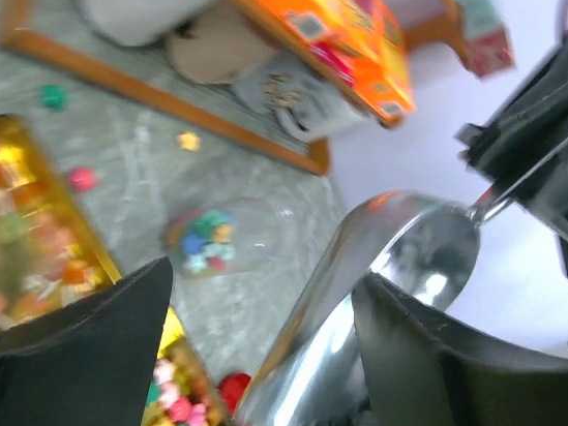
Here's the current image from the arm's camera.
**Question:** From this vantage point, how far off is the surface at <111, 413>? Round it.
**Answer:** 9 cm

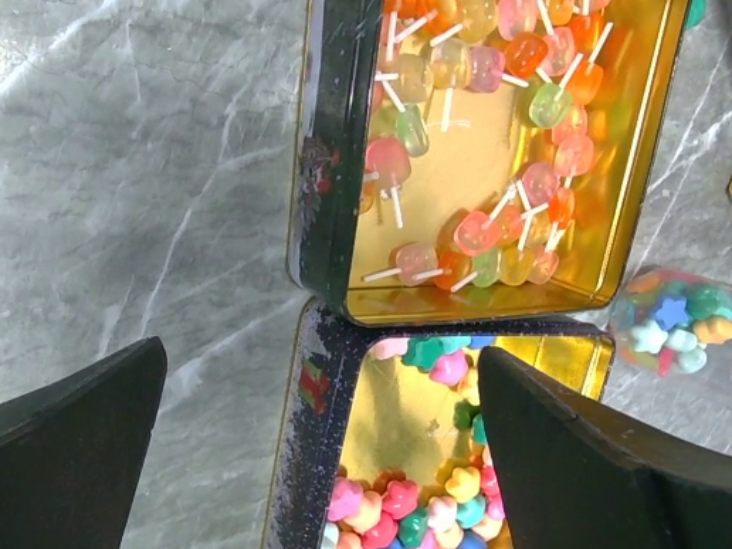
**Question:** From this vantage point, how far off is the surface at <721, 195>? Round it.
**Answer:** 42 cm

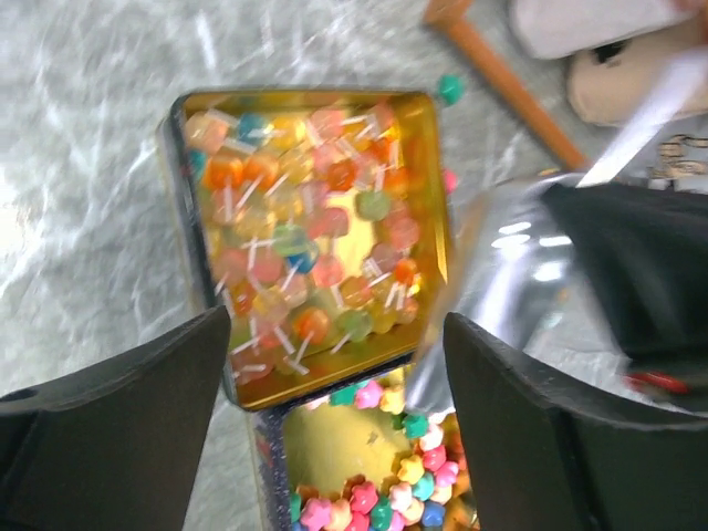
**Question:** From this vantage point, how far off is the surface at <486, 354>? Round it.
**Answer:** 10 cm

